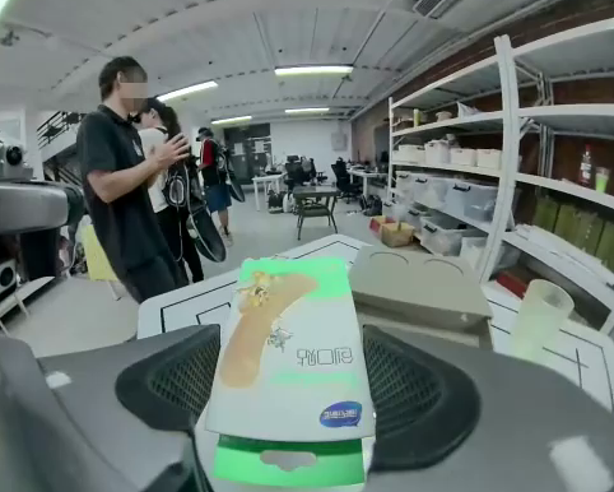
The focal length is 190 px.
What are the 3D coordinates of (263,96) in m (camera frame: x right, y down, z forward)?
(-1.046, -3.752, 3.927)

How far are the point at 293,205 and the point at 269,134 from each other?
2.673 m

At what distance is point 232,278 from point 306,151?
5.496 metres

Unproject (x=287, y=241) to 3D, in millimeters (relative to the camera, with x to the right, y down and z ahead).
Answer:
(-277, -60, 2687)

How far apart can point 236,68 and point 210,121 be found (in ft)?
8.551

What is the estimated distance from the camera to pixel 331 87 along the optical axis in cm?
372.3

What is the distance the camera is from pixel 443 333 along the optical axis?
265 mm

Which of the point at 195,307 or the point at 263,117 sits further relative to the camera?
the point at 263,117

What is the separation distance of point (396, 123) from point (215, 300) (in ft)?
10.484

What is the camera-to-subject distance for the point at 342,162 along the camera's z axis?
4.632 m

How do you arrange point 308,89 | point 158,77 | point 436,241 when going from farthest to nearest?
point 308,89
point 158,77
point 436,241

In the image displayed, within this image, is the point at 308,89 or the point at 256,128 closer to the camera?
the point at 308,89

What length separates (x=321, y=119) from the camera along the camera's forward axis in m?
4.891

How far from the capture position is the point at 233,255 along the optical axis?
2347mm

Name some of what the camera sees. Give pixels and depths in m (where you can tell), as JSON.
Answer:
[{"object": "box", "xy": [419, 289], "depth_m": 0.301}, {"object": "package", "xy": [292, 371]}]

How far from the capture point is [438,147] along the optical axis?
1694 millimetres

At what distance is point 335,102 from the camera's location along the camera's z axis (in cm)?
463.8

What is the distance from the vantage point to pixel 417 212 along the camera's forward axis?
2190 mm
